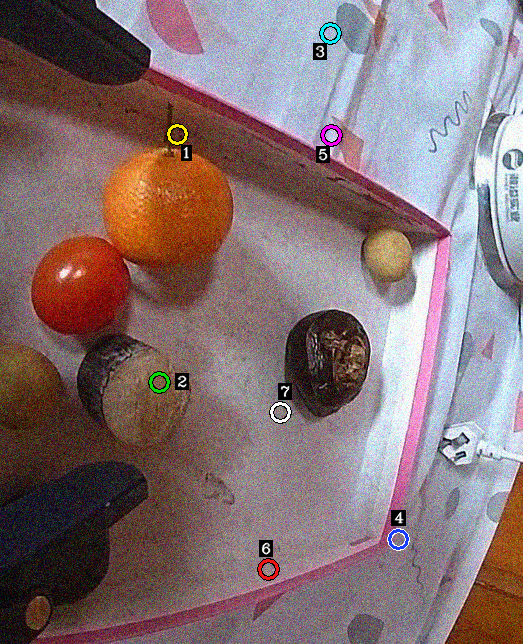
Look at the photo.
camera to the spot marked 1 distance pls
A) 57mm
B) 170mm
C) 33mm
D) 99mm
B

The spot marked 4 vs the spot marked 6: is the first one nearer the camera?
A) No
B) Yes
A

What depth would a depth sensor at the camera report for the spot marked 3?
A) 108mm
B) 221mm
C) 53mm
B

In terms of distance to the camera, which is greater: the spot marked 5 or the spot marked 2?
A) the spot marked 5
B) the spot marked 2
A

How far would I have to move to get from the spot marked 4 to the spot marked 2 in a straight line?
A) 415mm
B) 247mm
B

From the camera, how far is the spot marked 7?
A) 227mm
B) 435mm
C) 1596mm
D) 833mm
A

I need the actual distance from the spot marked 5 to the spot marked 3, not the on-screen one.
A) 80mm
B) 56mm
B

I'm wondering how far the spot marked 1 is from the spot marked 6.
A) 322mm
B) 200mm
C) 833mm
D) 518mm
B

